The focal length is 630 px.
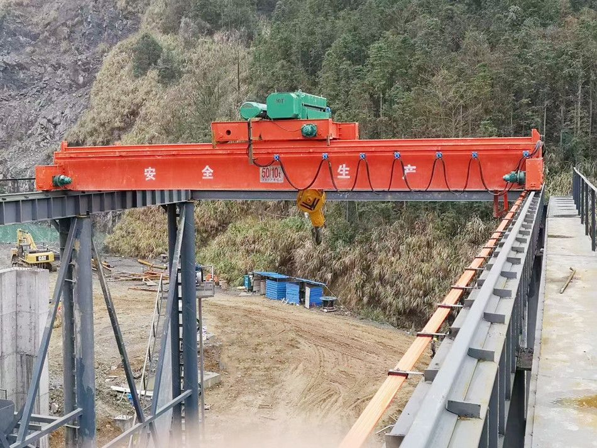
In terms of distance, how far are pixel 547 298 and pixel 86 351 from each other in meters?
7.82

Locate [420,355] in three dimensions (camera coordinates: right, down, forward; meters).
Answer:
(0.67, 0.72, 3.43)

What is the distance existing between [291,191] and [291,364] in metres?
10.6

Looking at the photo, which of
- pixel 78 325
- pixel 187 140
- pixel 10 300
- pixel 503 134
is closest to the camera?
pixel 78 325

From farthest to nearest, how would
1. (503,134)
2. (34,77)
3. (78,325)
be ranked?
(34,77) > (503,134) > (78,325)

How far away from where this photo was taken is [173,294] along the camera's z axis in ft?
41.6

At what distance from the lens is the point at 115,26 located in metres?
57.3

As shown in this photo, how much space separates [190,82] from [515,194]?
36.1 meters

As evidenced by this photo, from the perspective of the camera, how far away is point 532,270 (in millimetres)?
9891

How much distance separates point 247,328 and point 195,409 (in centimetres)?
984

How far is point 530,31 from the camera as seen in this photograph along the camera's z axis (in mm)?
31125

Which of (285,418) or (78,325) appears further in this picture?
(285,418)

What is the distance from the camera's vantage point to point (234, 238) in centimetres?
3281

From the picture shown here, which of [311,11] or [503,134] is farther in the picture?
[311,11]

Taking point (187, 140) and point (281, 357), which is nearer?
point (281, 357)

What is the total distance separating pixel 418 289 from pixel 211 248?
12.5 meters

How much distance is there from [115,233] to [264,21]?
22.6 m

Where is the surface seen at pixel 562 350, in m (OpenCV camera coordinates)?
(2.05, 0.99, 4.87)

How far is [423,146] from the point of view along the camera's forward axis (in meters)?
10.1

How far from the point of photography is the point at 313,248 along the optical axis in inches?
1126

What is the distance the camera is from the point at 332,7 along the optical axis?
4362 cm

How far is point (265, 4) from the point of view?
54750 millimetres

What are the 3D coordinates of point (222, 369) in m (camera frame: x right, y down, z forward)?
(-2.50, 4.80, 20.64)
